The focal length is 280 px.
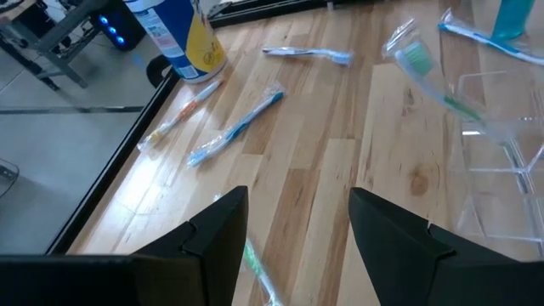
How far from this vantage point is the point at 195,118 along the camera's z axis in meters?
0.499

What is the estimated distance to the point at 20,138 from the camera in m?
2.886

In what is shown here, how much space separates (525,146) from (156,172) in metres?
0.480

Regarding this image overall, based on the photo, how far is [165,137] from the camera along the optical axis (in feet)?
1.639

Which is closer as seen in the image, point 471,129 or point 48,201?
point 471,129

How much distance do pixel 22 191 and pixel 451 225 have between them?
304.6cm

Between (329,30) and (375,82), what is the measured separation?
0.180 metres

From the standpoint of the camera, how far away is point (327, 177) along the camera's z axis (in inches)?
13.17

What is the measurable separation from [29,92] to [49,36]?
4.076 ft

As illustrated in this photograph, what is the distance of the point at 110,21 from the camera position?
121.09 inches

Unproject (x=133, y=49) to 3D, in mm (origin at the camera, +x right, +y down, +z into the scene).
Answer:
(-1671, -1259, 3260)

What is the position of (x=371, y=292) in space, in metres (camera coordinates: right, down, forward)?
(0.088, 0.125, 0.249)

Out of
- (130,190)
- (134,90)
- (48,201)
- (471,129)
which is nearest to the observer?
(471,129)

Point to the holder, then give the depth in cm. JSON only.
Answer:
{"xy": [502, 161], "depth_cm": 27.5}

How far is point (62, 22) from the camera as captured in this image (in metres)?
2.891

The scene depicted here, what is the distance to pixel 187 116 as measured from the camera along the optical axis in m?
0.511

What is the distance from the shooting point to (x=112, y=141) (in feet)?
7.443

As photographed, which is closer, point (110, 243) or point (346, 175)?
point (346, 175)
